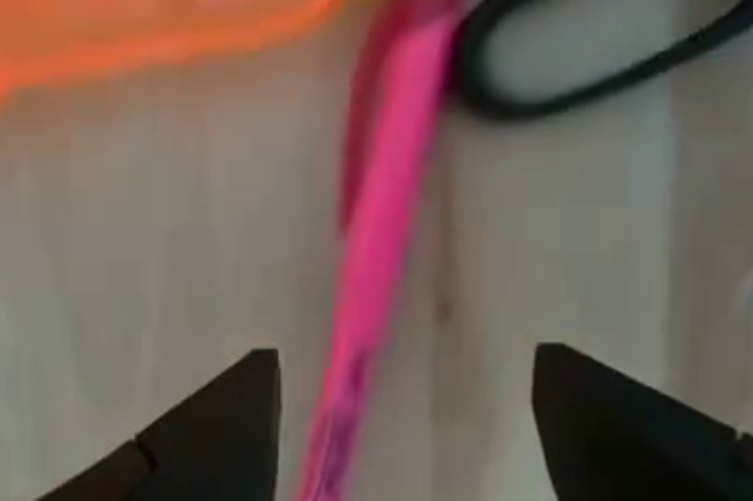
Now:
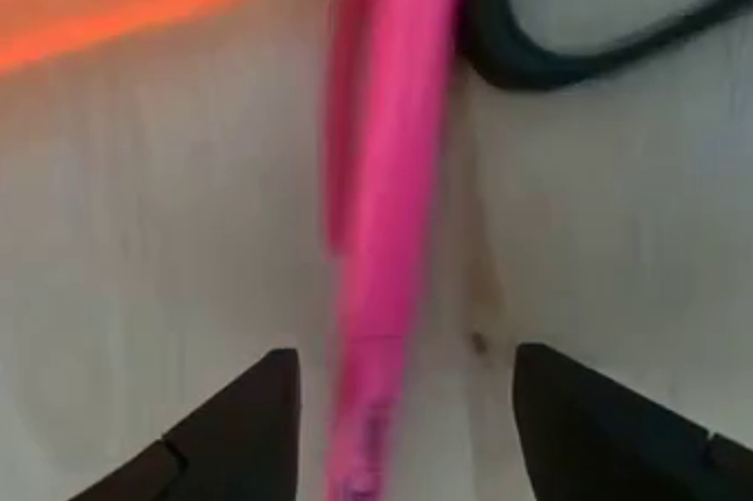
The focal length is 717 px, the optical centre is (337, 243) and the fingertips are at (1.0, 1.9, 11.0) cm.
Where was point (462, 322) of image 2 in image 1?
[434, 292]
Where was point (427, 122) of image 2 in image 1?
[418, 147]
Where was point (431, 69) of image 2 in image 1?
[423, 108]
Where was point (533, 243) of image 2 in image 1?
[491, 239]
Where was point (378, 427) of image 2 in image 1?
[361, 372]
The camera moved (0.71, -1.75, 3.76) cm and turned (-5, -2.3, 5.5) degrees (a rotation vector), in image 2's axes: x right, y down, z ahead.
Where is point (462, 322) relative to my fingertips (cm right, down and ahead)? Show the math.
Match in image 1: (434, 292)
Lens distortion: small
With the camera's turn undone = (434, 292) rotated by (5, 2.3, -5.5) degrees = (465, 219)
Disparity in y = 219 - 322 = -103 px
Pixels from centre = 219 - 243 = -24 px
Depth = (focal length × move down - pixels from centre × move ahead) / disparity = (717 × (-1.75) - (-24) × 3.76) / (-103) = (-1254.75 - (-90.24)) / (-103) = -1164.51 / (-103) = 11.3 cm
Right of the camera = (x - centre x) × depth / focal length = (462 - 337) × 11.3 / 717 = 2.0 cm
Down from the camera = (y - centre y) × depth / focal length = (322 - 243) × 11.3 / 717 = 1.2 cm
From the fingertips = (right, down, depth) - fingertips = (2.0, 1.2, 11.3) - (1.0, 1.9, 11.0) = (1.0, -0.7, 0.3) cm
Between the fingers? maybe
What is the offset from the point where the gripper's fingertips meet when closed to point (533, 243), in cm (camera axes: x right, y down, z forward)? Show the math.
Match in image 1: (491, 239)
Lens distortion: small
With the camera's turn undone = (491, 239) rotated by (5, 2.3, -5.5) degrees = (518, 160)
Disparity in y = 160 - 243 = -83 px
Pixels from centre = 160 - 243 = -83 px
Depth = (focal length × move down - pixels from centre × move ahead) / disparity = (717 × (-1.75) - (-83) × 3.76) / (-83) = (-1254.75 - (-312.08)) / (-83) = -942.67 / (-83) = 11.4 cm
Right of the camera = (x - centre x) × depth / focal length = (533 - 337) × 11.4 / 717 = 3.1 cm
Down from the camera = (y - centre y) × depth / focal length = (243 - 243) × 11.4 / 717 = 0.0 cm
From the fingertips = (right, down, depth) - fingertips = (3.1, 0.0, 11.4) - (1.0, 1.9, 11.0) = (2.1, -1.9, 0.4) cm
Between the fingers? maybe
